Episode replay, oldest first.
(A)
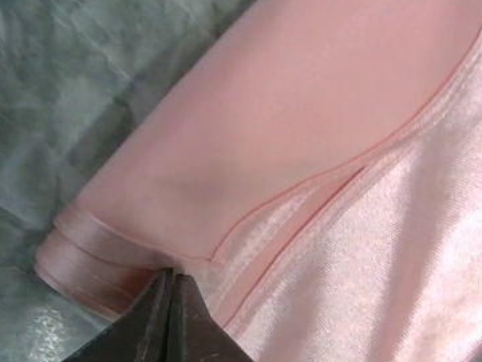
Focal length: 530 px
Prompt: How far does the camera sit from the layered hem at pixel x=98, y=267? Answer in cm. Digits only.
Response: 14.3

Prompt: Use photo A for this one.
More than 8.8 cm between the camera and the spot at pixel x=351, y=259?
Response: yes

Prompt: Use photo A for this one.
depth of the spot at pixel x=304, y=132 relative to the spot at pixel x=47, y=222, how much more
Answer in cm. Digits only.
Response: 2.9

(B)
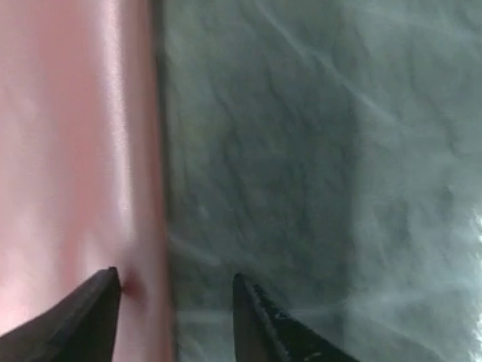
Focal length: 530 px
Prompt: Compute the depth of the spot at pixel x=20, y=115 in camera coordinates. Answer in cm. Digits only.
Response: 15.8

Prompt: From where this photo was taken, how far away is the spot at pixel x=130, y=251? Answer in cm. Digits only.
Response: 15.5

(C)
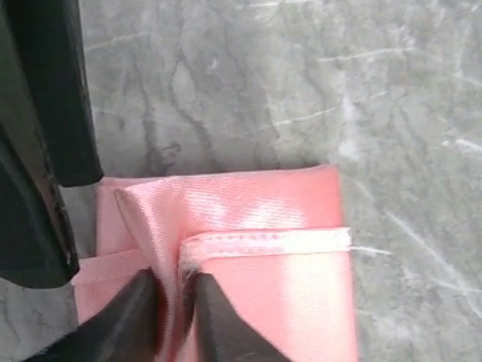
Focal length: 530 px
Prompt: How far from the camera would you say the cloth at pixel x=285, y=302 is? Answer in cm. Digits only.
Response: 16.3

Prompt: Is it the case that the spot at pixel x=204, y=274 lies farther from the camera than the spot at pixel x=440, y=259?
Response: no

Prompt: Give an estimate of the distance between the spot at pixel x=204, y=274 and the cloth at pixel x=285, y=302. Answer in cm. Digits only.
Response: 3.6

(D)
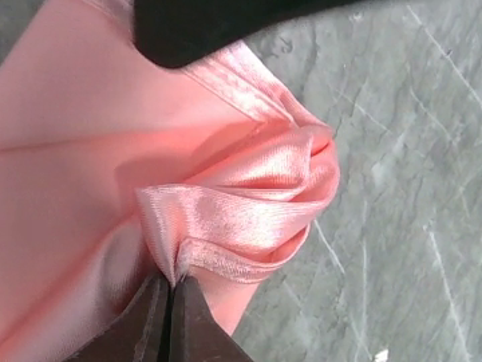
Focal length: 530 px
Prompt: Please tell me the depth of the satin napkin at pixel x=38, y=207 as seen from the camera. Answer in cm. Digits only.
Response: 12.4

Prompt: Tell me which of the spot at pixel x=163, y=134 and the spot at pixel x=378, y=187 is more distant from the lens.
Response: spot at pixel x=378, y=187

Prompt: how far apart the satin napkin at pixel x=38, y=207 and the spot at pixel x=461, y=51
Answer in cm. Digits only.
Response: 18.2

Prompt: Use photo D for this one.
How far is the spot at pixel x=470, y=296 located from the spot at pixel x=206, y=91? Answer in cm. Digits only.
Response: 18.1

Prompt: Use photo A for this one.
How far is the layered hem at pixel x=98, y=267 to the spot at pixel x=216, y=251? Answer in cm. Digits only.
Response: 3.7

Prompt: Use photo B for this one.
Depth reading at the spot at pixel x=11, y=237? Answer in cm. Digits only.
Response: 16.2

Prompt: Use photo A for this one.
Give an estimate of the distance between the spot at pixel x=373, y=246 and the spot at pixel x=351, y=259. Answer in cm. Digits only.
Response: 1.0

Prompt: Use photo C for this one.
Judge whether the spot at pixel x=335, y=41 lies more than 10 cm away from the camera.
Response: yes

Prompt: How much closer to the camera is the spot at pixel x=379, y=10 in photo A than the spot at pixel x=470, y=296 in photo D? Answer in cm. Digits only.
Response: 8.7

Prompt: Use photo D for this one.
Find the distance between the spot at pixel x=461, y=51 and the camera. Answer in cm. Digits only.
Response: 22.6

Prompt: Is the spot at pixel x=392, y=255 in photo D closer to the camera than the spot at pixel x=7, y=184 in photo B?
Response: no

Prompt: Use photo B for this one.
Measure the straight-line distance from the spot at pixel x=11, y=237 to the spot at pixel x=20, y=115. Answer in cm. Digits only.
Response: 3.9

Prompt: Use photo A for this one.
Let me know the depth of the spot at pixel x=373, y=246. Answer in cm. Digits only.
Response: 19.3

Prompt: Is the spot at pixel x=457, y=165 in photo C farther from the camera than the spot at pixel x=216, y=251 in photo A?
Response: yes

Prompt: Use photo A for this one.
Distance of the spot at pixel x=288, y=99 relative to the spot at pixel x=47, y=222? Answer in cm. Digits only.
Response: 7.7

